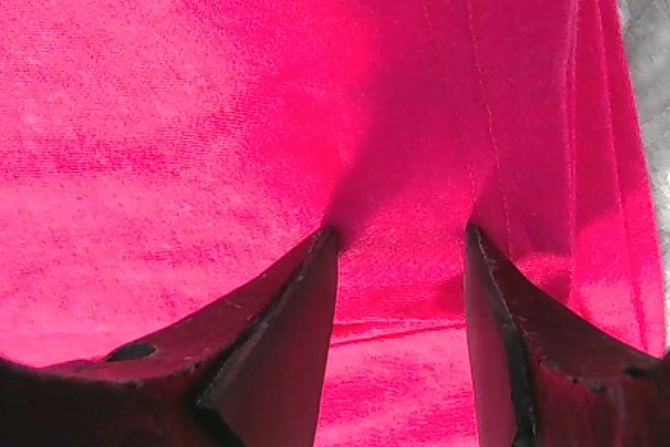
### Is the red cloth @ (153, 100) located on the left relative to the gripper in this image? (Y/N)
Y

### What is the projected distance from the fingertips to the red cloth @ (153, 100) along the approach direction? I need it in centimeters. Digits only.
1.3

